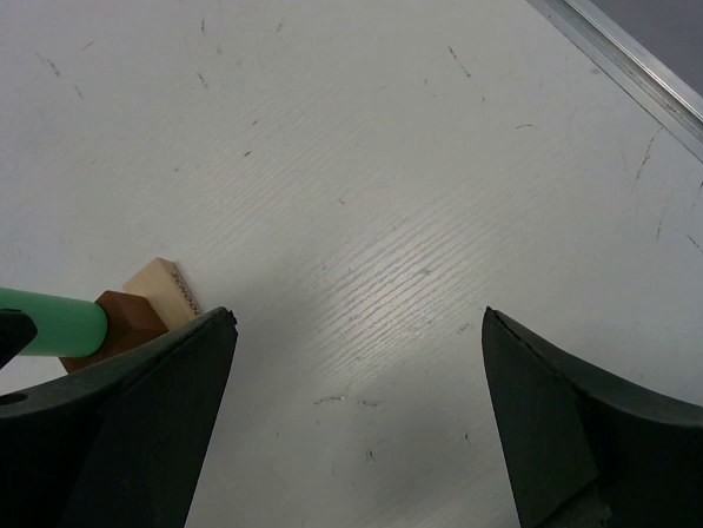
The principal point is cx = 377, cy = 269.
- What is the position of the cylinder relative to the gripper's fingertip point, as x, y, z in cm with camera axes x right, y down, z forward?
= [-14.0, 1.1, 6.9]
